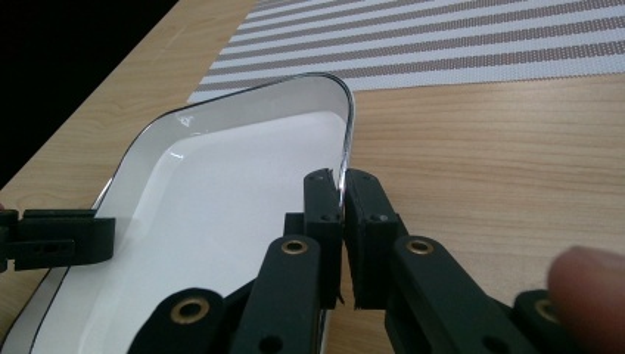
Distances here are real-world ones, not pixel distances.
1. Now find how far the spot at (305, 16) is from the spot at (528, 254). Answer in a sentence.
I'd say 28.5 cm.
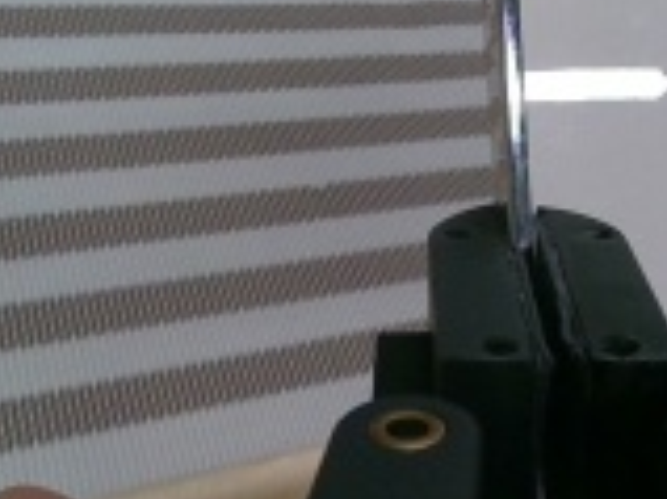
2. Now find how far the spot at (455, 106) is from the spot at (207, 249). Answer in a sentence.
I'd say 9.9 cm.
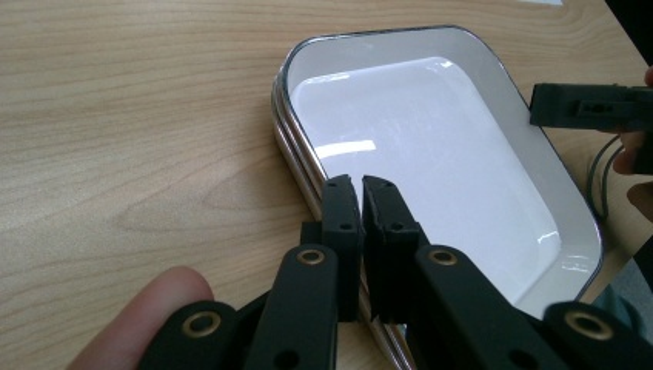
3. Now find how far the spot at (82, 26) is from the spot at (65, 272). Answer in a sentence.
I'd say 9.2 cm.
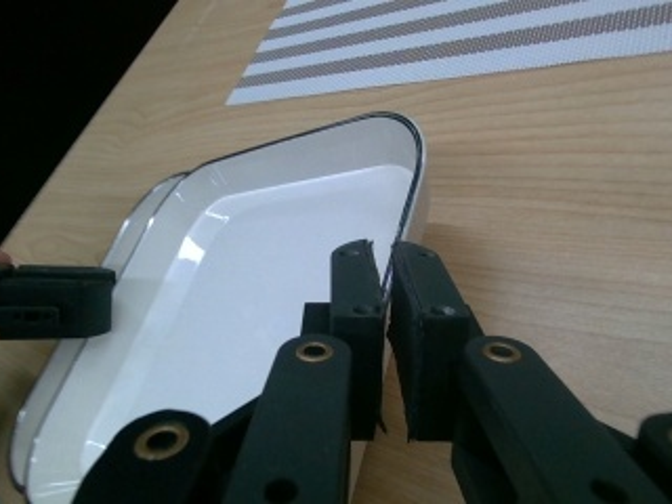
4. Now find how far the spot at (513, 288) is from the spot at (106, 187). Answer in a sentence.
I'd say 29.2 cm.
